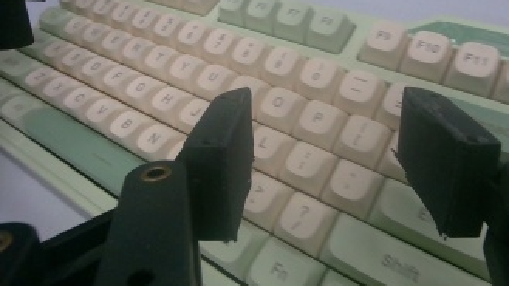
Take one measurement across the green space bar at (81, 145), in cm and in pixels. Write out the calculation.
Physical span ≈ 1.7 cm
Edge pixels: (71, 163), (91, 130)
Span in pixels = √((91 − 71)² + (163 − 130)²) = 39 px
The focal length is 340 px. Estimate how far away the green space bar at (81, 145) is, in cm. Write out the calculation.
Distance = focal length × physical span ÷ span in pixels = 340 × 1.7 ÷ 39 = 14.8 cm
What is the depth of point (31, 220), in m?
0.167
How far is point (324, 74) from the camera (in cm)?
14.3
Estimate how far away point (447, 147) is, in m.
0.075
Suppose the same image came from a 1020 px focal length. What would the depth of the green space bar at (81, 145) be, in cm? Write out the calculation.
Distance = focal length × physical span ÷ span in pixels = 1020 × 1.7 ÷ 39 = 44.5 cm
